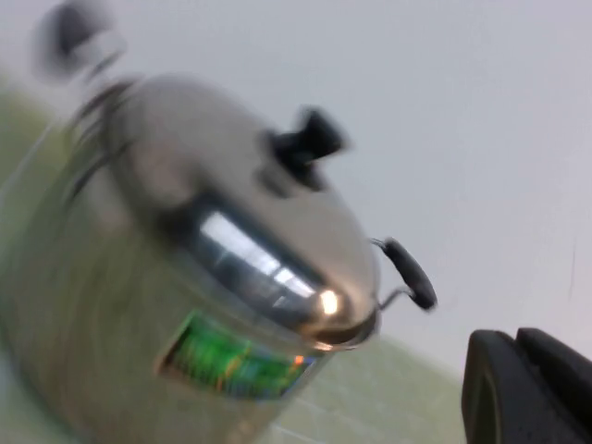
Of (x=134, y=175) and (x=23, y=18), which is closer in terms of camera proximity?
(x=134, y=175)

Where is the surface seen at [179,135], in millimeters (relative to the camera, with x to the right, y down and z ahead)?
(-65, -54, 320)

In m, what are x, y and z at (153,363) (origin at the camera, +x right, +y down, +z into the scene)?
(-0.074, 0.071, 0.299)

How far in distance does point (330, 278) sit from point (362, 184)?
251 millimetres

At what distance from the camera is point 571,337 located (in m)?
0.662

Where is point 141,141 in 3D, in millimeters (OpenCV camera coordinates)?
(-83, -48, 308)

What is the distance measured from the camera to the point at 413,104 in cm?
50.7

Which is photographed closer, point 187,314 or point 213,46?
point 187,314

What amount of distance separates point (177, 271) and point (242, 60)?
0.892 feet

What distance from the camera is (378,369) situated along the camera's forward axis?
0.584 metres

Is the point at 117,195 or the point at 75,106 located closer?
the point at 117,195

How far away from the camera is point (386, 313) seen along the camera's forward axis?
63.5 cm

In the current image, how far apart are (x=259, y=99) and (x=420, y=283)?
8.61 inches

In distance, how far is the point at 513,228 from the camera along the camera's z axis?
58.0cm

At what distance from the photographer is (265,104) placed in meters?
0.507

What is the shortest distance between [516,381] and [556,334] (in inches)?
25.10

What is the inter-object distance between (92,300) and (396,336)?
428mm

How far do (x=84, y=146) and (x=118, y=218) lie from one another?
63 mm

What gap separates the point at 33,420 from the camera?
0.319 metres

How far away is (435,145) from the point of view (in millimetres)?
529

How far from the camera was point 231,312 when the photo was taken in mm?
280
